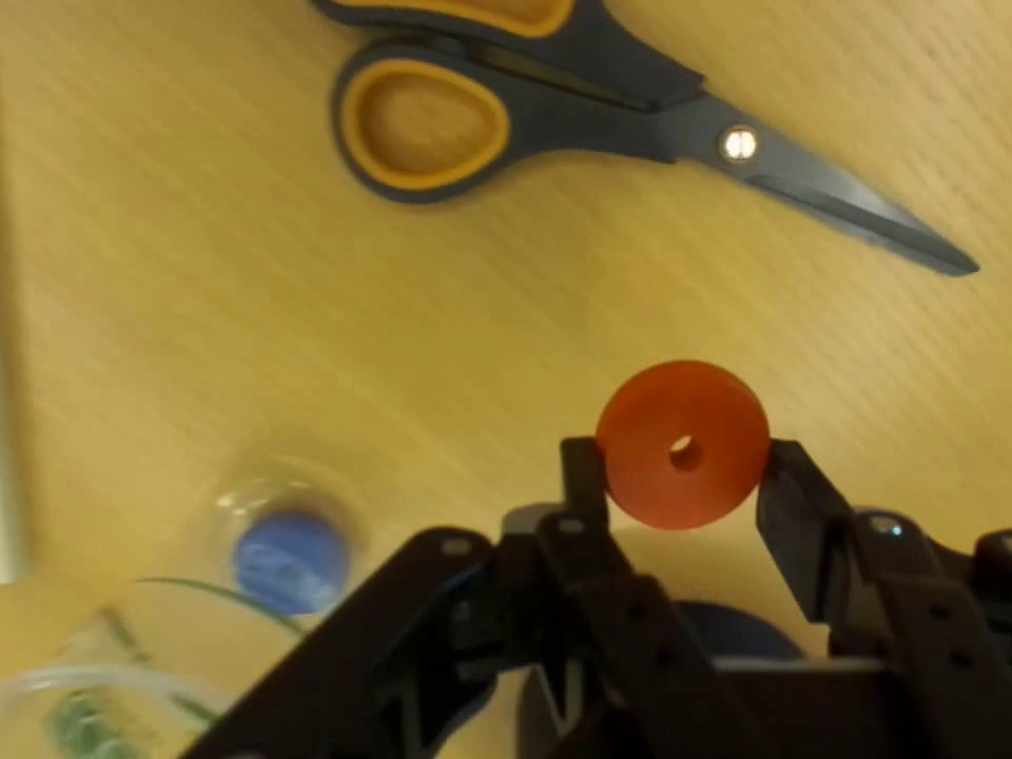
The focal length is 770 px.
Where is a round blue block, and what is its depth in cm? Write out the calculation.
Location: (289, 560)
Edges: (232, 563), (348, 563)
Span in the image = 348 - 232 = 116 px
True span ≈ 3.8 cm
Distance from the camera = focal length · true span / span in the image = 770 · 3.8 / 116 = 25.2 cm
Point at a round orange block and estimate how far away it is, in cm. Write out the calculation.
Location: (682, 428)
Edges: (667, 364), (703, 524)
Span in the image = √((703 - 667)² + (524 - 364)²) = 164 px
True span ≈ 3.6 cm
Distance from the camera = focal length · true span / span in the image = 770 · 3.6 / 164 = 16.9 cm
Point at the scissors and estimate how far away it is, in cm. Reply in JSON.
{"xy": [636, 109], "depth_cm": 20.4}
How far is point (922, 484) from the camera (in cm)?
26.0
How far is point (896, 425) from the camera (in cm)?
25.1
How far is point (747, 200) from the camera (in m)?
0.219
